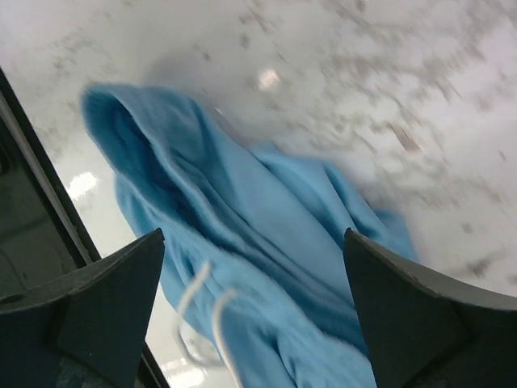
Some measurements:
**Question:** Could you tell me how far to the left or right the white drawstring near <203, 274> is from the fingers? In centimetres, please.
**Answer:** 3.6 left

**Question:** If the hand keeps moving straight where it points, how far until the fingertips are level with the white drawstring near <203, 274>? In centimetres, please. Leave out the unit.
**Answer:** 2.4

